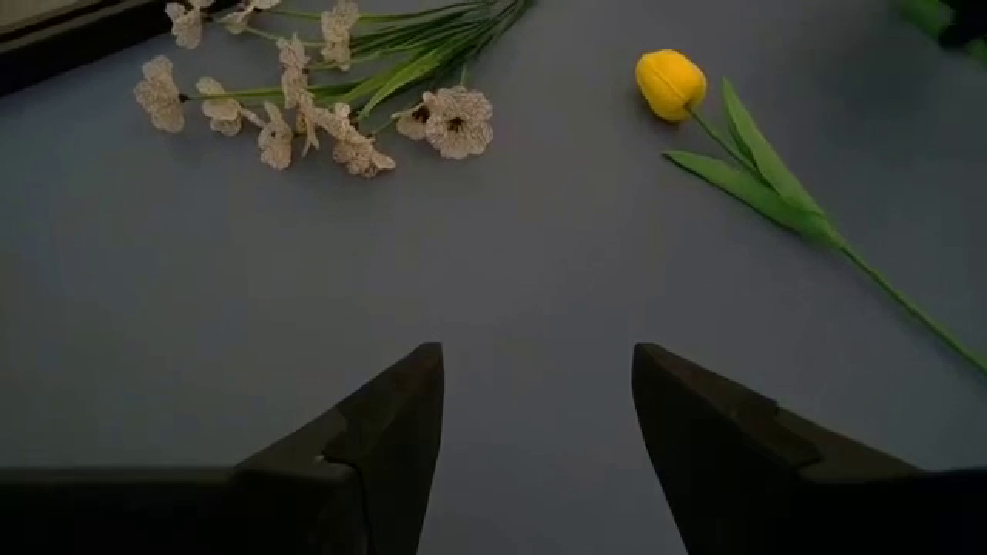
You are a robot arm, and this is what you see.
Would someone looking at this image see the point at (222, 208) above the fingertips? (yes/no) Yes.
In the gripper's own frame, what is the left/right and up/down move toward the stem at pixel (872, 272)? 19.4 centimeters to the right / 3.1 centimeters down.
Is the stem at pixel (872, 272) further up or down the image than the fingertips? Up.
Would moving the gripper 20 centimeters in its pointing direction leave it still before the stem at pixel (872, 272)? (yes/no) No.
